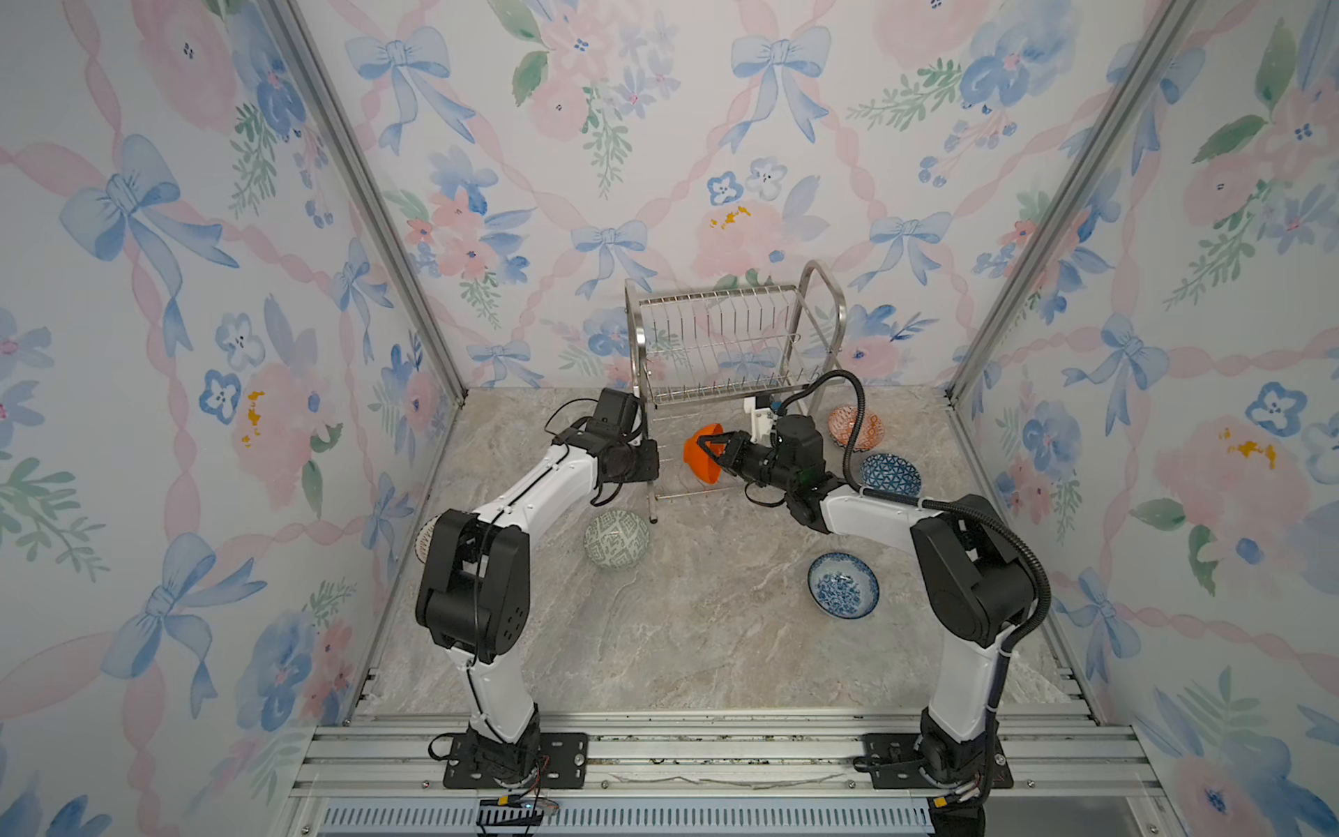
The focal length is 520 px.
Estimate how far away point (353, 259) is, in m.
0.870
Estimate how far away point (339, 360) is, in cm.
83.9
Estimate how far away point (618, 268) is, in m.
1.020
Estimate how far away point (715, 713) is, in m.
0.819
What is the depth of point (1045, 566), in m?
0.978
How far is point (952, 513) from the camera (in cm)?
56.6
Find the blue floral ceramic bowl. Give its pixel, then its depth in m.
(842, 585), 0.915 m
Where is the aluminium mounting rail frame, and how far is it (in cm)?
(643, 783), 74.3 cm
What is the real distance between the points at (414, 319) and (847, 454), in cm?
88.7
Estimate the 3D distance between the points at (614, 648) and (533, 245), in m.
0.741
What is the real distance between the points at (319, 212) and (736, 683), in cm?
97.3
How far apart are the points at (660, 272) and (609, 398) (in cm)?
40.0
